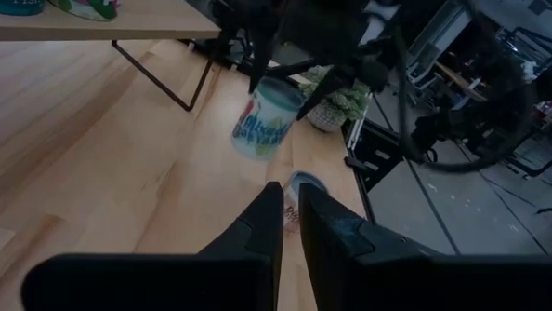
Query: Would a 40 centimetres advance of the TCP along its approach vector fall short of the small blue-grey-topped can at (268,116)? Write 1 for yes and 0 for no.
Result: 0
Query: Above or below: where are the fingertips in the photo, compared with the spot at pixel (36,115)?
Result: below
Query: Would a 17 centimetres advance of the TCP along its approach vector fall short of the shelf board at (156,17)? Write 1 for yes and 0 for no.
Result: 1
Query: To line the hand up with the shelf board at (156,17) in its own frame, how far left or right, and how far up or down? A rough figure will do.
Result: left: 14 centimetres, then up: 8 centimetres
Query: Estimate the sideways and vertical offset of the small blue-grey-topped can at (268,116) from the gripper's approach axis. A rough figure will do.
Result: left: 1 centimetre, down: 3 centimetres
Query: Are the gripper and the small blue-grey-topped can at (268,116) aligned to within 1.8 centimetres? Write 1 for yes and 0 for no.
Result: 0
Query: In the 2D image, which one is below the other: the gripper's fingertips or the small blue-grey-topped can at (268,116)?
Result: the gripper's fingertips
